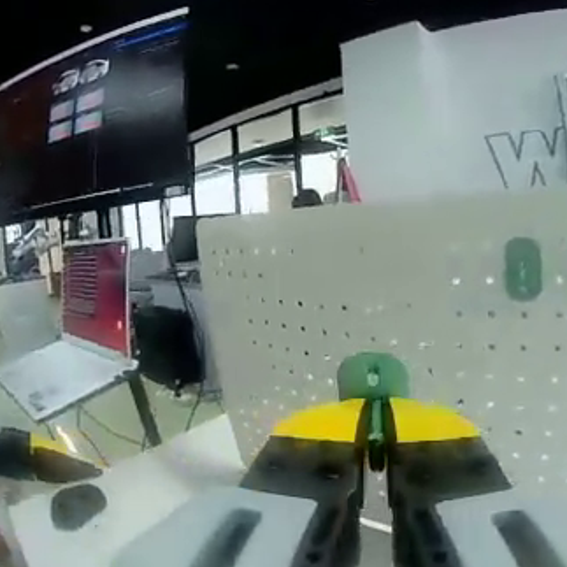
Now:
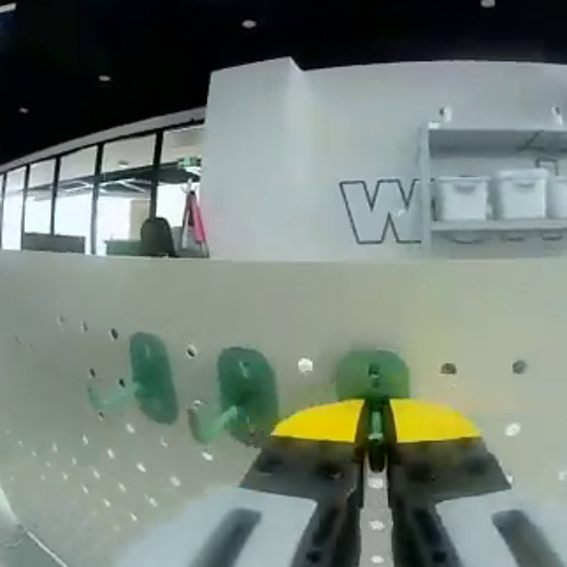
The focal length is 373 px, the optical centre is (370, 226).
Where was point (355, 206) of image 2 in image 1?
[502, 157]
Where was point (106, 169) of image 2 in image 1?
[243, 149]
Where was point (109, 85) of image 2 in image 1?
[239, 71]
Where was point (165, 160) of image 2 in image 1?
[305, 132]
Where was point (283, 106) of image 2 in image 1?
[417, 68]
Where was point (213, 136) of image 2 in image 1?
[352, 104]
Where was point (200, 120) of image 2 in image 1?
[337, 90]
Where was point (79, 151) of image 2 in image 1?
[216, 135]
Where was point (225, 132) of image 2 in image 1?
[364, 100]
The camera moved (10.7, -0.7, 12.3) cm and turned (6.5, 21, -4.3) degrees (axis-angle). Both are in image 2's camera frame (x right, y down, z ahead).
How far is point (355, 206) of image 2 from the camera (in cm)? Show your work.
Match in image 1: (502, 157)
Lens distortion: too large to triangulate
Estimated depth ≈ 272.0 cm
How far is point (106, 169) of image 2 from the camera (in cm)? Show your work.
Match in image 1: (243, 149)
Lens distortion: too large to triangulate
Estimated depth ≈ 383.1 cm
